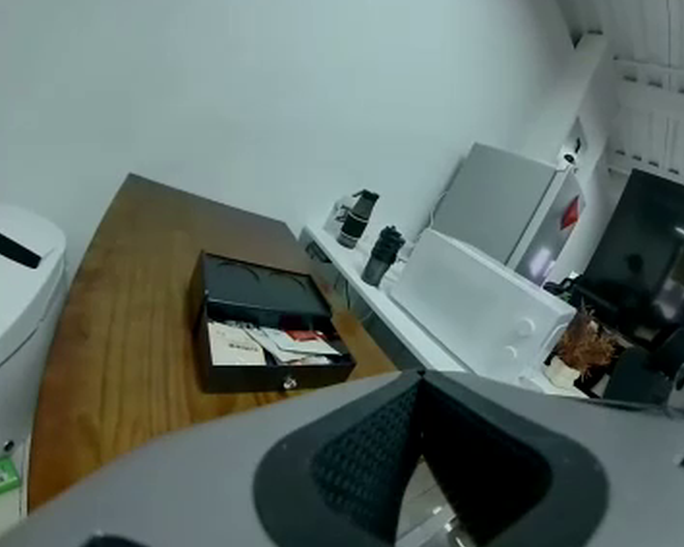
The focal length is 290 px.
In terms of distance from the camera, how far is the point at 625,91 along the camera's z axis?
4.514 ft

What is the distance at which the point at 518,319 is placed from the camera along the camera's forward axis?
22.85 inches

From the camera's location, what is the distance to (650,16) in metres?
0.706

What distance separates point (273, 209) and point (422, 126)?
76.0cm

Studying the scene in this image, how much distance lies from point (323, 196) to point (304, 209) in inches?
3.81

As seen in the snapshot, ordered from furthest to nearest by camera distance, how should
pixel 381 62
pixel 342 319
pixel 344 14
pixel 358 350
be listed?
pixel 381 62, pixel 344 14, pixel 342 319, pixel 358 350

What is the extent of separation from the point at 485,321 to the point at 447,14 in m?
1.281

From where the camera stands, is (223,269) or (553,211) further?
(553,211)

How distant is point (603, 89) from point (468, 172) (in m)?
1.592

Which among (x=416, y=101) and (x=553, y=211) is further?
(x=416, y=101)

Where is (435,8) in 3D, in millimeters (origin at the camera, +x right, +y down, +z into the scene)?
(335, -1111, 884)

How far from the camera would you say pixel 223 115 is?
2.878 ft

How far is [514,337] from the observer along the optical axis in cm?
58.4

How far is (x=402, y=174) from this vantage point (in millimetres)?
1303

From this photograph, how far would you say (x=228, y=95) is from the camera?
0.849 metres

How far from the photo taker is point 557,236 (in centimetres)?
111.6

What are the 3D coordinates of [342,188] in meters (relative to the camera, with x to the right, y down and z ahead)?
(-0.004, -0.357, 1.215)

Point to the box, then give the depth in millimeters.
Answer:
[263, 306], 507 millimeters
